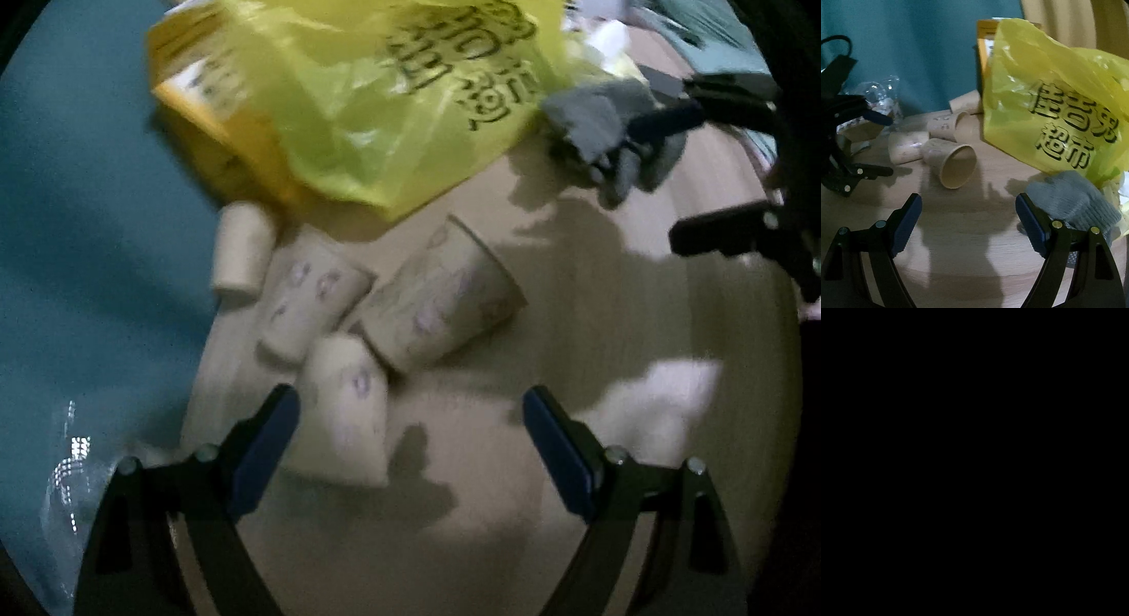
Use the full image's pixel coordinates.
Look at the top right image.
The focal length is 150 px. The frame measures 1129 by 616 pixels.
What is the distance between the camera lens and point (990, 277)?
0.425 ft

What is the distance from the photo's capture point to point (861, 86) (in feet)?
1.095

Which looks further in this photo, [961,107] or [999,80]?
[961,107]

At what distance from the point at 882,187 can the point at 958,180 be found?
0.526 feet

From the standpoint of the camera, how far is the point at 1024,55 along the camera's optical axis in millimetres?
173

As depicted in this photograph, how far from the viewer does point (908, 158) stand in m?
0.267

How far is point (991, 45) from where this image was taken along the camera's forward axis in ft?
0.872

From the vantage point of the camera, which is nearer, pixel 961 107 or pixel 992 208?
pixel 992 208

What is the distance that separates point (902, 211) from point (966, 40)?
389 mm

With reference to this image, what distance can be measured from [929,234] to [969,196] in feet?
0.287

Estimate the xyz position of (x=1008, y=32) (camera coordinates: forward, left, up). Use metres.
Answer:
(0.167, -0.055, 0.191)

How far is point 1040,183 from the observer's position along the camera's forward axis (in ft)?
0.523

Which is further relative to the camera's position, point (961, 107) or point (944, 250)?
point (961, 107)

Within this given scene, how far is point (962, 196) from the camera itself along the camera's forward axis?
225 mm

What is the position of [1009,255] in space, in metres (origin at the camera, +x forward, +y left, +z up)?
(0.149, -0.045, -0.128)

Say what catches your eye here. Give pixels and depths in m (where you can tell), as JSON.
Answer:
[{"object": "yellow bag", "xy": [1065, 111], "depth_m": 0.191}, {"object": "table", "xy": [961, 237], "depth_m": 0.175}, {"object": "grey glove", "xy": [1072, 201], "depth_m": 0.136}, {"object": "cup", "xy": [950, 163]}]

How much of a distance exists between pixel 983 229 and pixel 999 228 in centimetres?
2.2

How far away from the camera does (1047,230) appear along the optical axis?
0.066 metres
